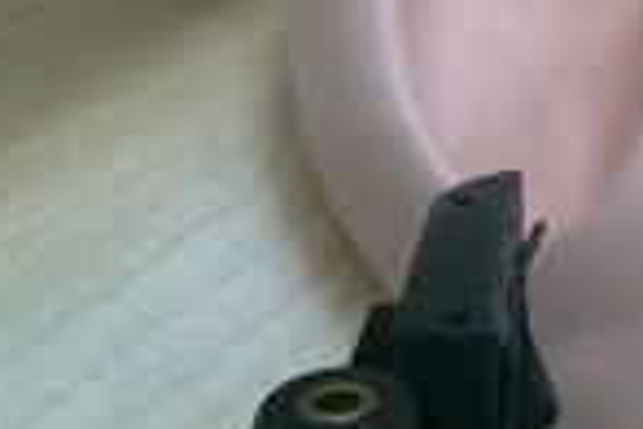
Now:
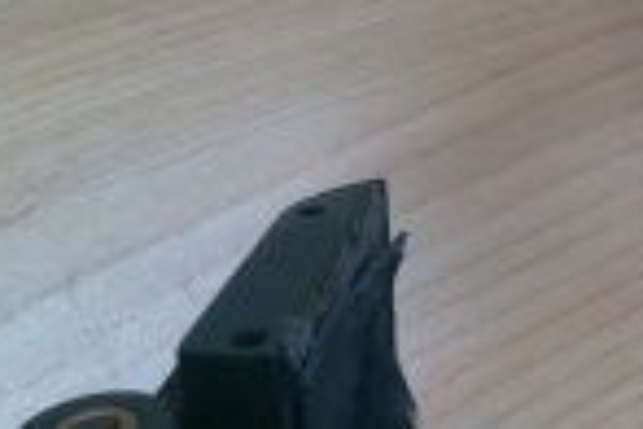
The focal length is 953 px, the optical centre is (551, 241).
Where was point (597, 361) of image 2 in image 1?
out of view
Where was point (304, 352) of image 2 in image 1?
on the gripper
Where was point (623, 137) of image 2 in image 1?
out of view
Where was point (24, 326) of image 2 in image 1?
out of view
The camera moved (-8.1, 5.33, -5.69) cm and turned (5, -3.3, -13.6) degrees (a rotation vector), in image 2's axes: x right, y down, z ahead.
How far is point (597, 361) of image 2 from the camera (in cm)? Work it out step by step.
Match in image 1: out of view, so can't triangulate
Estimated depth ≈ 17.6 cm
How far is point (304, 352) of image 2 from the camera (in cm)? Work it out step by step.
Match in image 1: it moves with the camera, so can't triangulate
Estimated depth ≈ 7.5 cm
